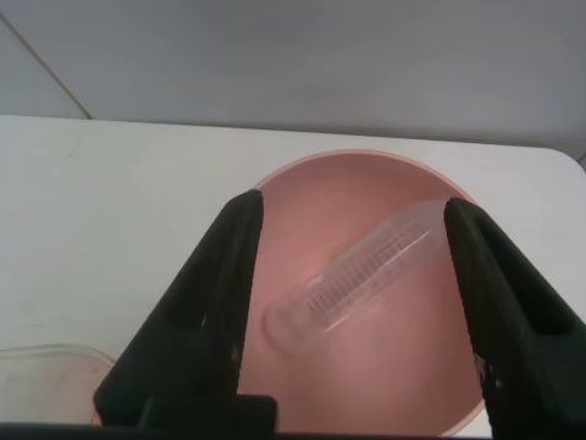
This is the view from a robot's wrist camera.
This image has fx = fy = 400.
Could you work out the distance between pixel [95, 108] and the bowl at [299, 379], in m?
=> 0.247 metres.
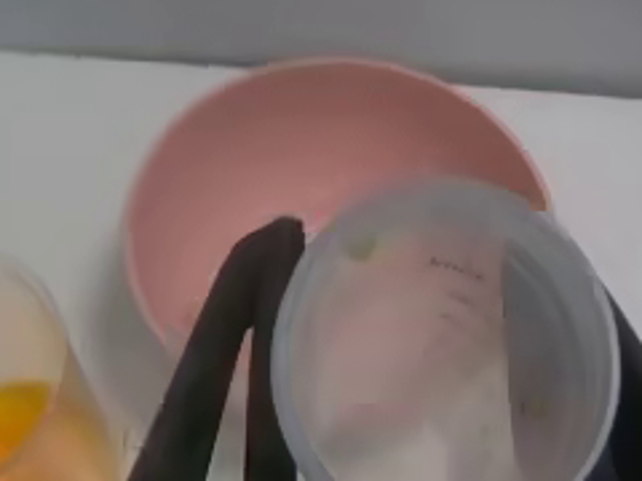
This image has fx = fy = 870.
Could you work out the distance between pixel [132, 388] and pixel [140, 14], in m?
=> 0.176 metres.
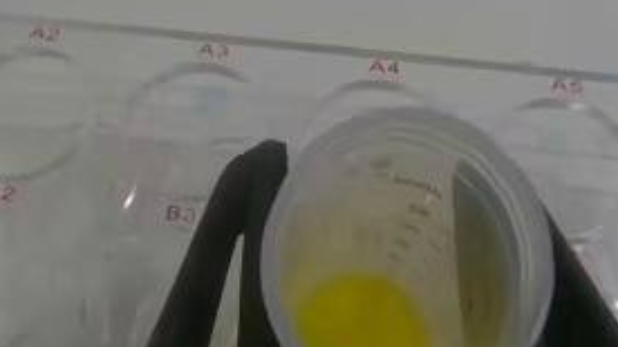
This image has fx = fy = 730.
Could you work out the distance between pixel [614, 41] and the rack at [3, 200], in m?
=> 0.196 metres.
